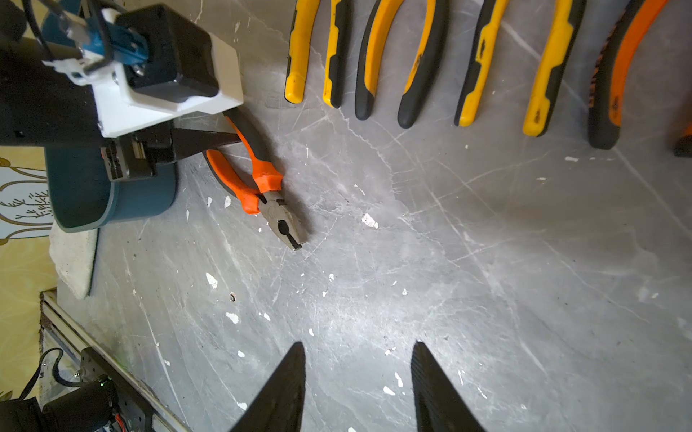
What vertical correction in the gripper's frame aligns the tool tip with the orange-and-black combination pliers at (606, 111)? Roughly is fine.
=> 8 cm up.
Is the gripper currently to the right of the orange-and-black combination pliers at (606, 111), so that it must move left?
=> no
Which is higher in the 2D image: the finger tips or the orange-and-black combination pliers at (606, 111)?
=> The orange-and-black combination pliers at (606, 111).
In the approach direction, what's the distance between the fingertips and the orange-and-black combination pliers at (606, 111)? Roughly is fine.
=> Roughly 7 cm.
